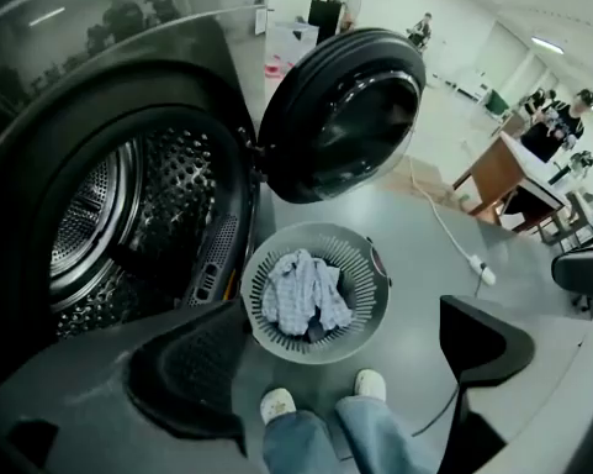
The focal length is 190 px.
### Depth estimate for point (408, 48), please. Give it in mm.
192 mm

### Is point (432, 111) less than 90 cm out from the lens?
no

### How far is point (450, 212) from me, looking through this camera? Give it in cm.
77.7 cm

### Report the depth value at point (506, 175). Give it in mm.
601 mm

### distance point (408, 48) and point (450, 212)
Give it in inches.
35.0 in

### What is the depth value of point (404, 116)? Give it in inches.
13.0 in

